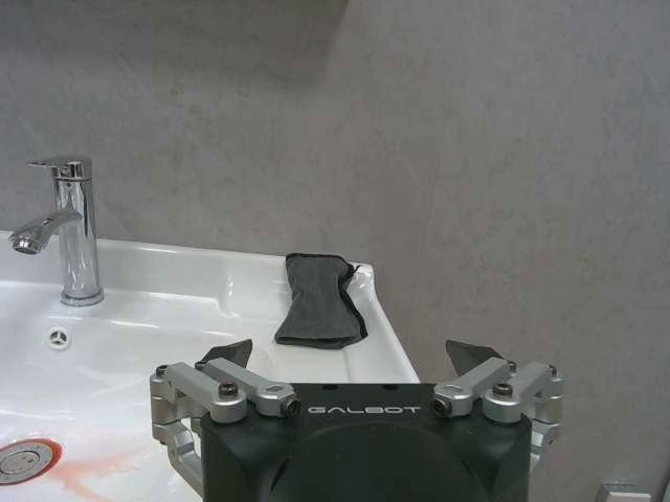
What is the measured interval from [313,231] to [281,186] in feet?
0.266

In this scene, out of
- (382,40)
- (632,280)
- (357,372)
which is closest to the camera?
(357,372)

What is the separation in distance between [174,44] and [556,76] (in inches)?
20.77

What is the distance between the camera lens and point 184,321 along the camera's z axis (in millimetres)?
530

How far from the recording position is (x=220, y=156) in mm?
568

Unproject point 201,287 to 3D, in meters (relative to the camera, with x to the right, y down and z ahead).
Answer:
(-0.183, 0.047, 0.584)

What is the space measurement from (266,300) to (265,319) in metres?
0.031

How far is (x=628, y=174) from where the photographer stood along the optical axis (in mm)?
625

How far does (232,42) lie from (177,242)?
284 millimetres

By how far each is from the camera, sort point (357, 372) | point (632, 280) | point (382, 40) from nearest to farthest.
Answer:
1. point (357, 372)
2. point (382, 40)
3. point (632, 280)

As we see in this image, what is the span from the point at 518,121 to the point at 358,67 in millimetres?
247

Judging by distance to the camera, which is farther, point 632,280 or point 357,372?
point 632,280

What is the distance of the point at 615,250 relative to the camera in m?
0.658

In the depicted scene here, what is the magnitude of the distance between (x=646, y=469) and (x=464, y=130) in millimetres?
757

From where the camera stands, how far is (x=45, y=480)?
407mm

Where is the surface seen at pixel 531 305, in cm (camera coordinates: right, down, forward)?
(33.4, 8.6, 67.4)

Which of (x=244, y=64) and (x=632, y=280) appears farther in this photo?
(x=632, y=280)

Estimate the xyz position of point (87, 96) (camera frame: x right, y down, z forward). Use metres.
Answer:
(-0.318, -0.207, 0.533)

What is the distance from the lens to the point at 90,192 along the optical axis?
497 mm

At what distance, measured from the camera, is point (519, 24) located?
555 millimetres

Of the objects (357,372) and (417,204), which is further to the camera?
(417,204)

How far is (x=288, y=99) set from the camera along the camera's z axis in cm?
55.6

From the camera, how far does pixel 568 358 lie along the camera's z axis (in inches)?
27.81
